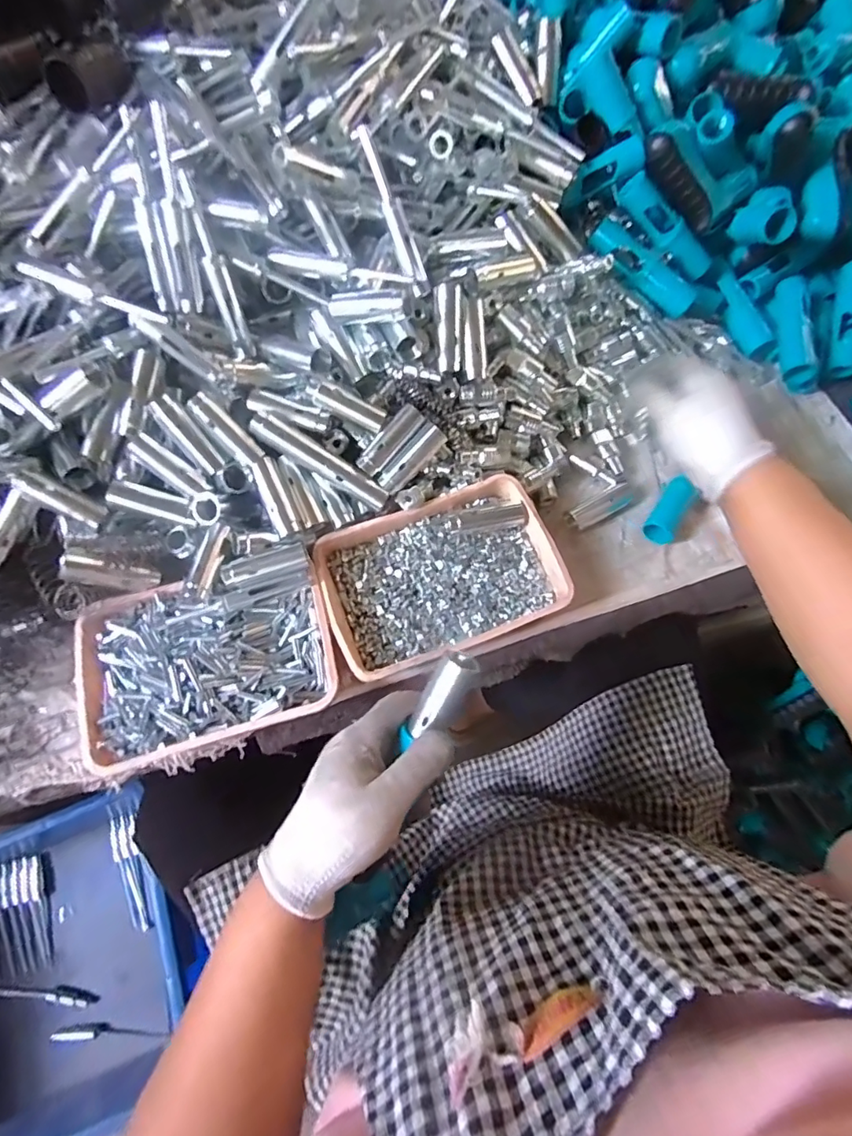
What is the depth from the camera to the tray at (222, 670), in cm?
42.1
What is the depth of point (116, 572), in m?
0.409
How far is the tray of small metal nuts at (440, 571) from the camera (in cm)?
45.5
